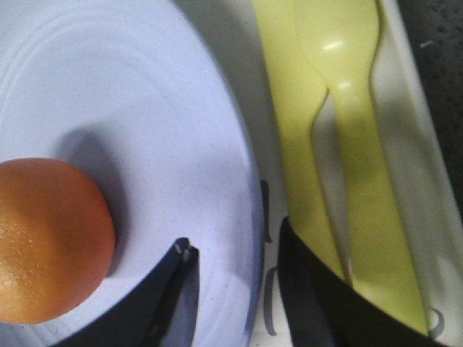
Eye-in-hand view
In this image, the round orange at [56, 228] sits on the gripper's left.
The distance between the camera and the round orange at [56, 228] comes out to 13.9 centimeters.
